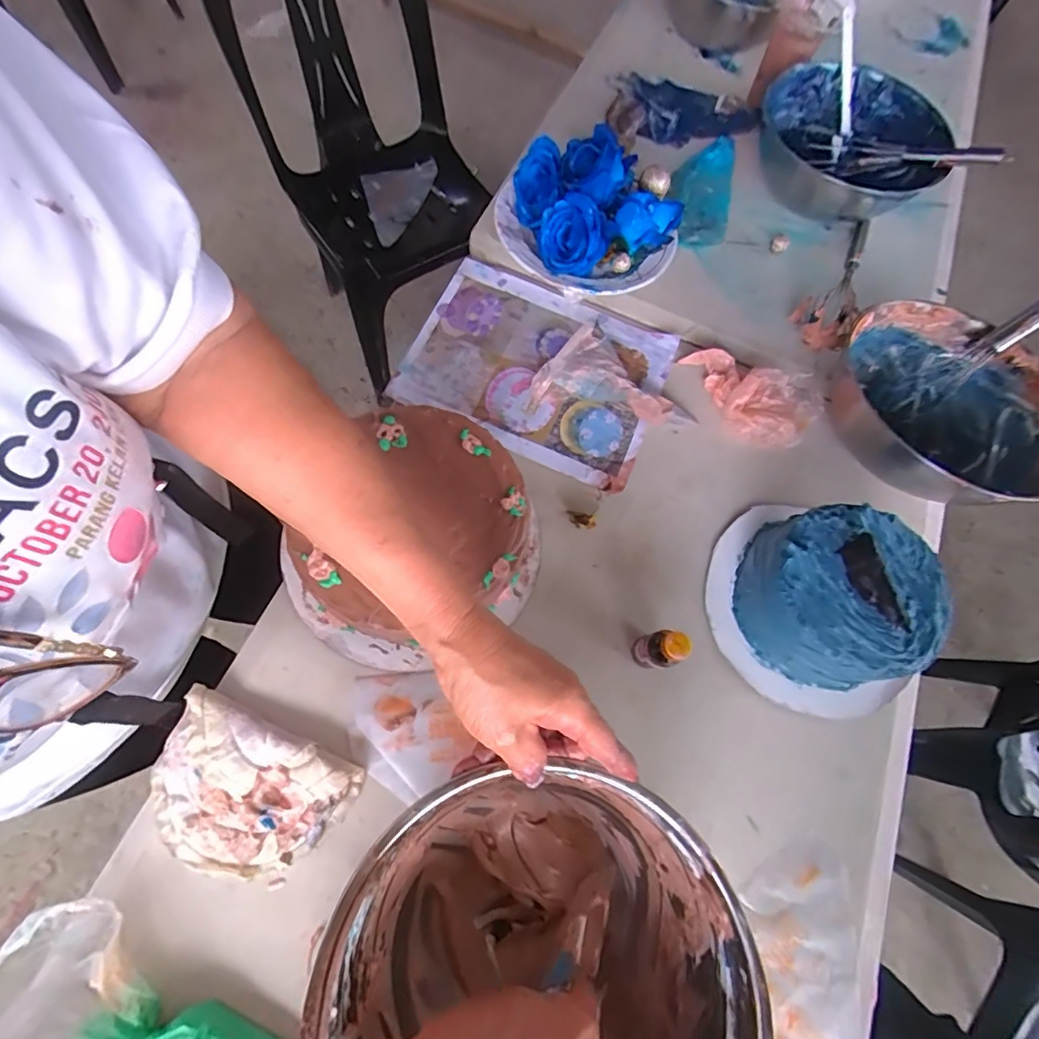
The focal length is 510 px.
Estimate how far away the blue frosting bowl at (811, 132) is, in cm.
69.4
